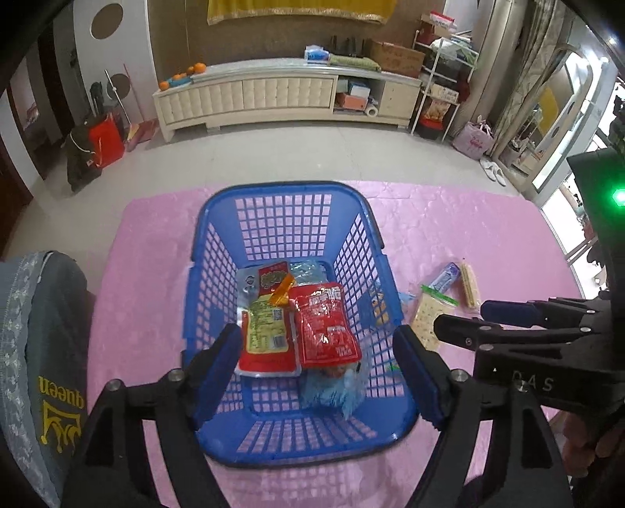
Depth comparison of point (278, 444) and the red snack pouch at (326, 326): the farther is the red snack pouch at (326, 326).
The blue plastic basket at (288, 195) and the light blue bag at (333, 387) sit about 20 cm from each other.
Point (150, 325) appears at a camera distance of 27 cm.
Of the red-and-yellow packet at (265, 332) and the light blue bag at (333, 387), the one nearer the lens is the light blue bag.
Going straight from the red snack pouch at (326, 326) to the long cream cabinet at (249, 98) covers 143 cm.
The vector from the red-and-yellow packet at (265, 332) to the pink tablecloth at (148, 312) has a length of 18 cm.
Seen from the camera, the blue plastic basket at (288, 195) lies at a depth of 26 cm.
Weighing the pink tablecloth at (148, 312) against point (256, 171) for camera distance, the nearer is the pink tablecloth at (148, 312).
